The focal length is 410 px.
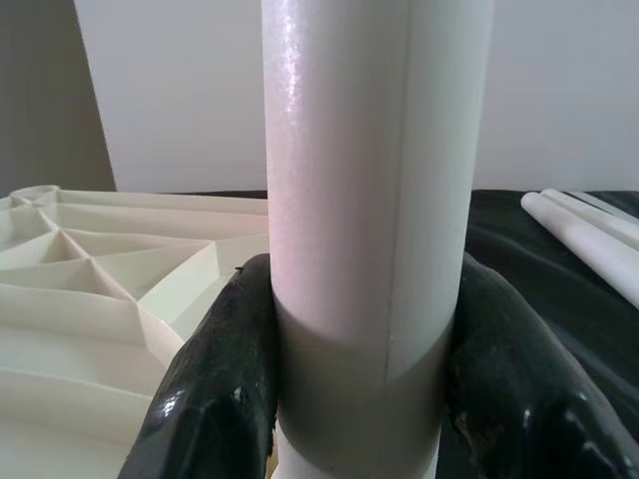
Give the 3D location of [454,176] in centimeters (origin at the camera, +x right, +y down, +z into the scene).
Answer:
(2.0, -0.9, 6.0)

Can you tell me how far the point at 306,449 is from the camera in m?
0.076

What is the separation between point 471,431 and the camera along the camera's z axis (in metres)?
0.060

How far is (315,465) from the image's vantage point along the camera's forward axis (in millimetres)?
76

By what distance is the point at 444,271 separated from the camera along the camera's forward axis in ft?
0.206

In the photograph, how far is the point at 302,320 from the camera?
0.066 meters

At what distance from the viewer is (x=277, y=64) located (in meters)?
0.062

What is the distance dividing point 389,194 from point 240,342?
0.103 ft

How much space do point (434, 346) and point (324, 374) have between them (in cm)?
1.9

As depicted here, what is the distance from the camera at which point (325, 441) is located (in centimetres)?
7.2

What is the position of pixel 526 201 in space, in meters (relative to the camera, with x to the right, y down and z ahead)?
(0.215, -0.035, 0.421)

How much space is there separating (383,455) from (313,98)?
2.41 inches

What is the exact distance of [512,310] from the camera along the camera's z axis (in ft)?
0.210

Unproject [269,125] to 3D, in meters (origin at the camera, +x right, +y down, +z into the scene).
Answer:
(-0.008, -0.018, 0.066)

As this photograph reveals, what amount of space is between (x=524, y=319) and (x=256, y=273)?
0.047 meters

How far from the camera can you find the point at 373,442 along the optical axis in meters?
0.070

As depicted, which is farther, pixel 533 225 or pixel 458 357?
pixel 533 225

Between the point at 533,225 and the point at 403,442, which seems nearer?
the point at 403,442

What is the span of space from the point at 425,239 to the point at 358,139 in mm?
18

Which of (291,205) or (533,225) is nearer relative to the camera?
(291,205)
